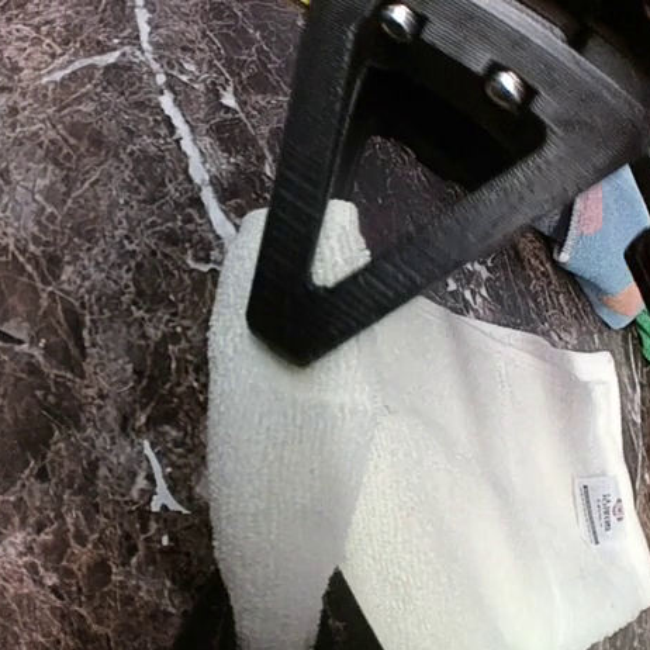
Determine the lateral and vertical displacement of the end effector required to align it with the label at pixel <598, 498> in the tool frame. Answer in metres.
Right by 0.151 m / down by 0.058 m.
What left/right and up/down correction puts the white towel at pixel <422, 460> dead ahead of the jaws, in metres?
Right by 0.042 m / up by 0.000 m.
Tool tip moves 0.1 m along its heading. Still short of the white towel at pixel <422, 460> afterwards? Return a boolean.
False
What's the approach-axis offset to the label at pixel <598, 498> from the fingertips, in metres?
0.070 m.
